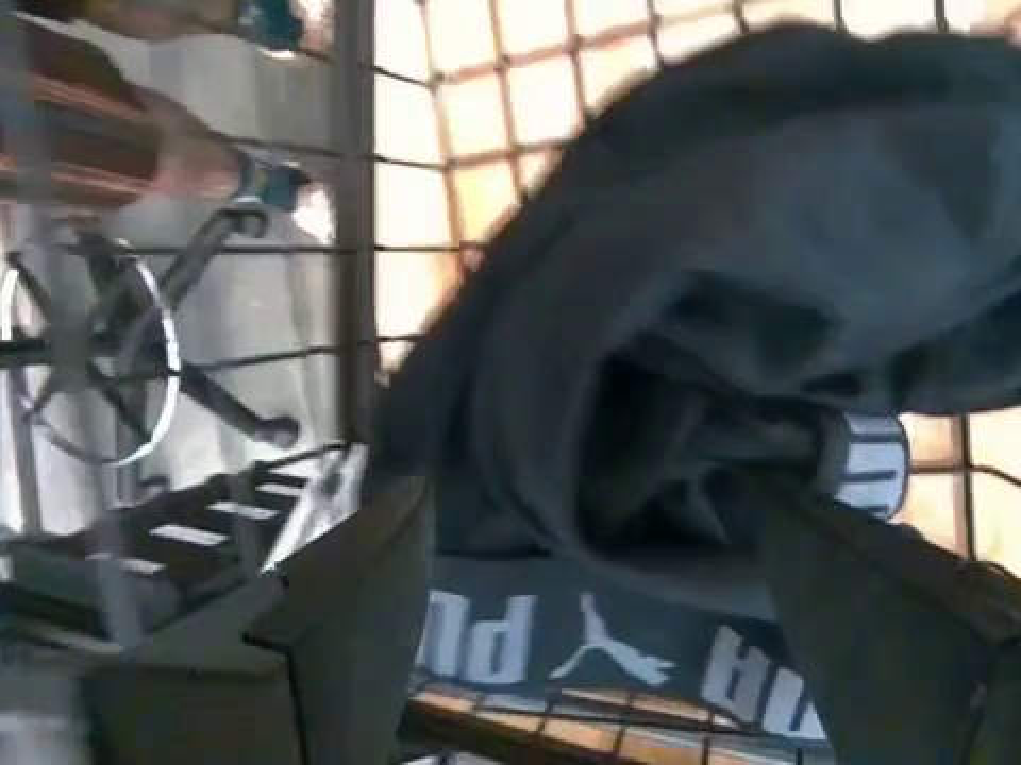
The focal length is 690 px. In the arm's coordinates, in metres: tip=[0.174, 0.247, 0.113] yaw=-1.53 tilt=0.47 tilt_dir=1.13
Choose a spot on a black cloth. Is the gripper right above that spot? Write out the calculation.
Black cloth: pixel (851, 224)
Where the gripper would land: (680, 438)
Gap right in the picture ≈ 0.033 m
Gap up in the picture ≈ 0.047 m
Picture right, in the arm's axes = (cos(yaw), sin(yaw)) = (cos(-1.53), sin(-1.53)) = (0.041, -0.999)
Picture up, in the arm's axes = (-sin(yaw), cos(yaw)) = (0.999, 0.041)
Move = gap right × picture right + gap up × picture up = 0.033 × (0.041, -0.999) + 0.047 × (0.999, 0.041) = (0.048, -0.031) m
Goal = tip + move = (0.174, 0.247) + (0.048, -0.031) = (0.222, 0.216) m
Length of the move = √(0.048² + (-0.031)²) = 0.057 m
Lined up (within 0.02 m)? 0.057 ≥ 0.02, so no
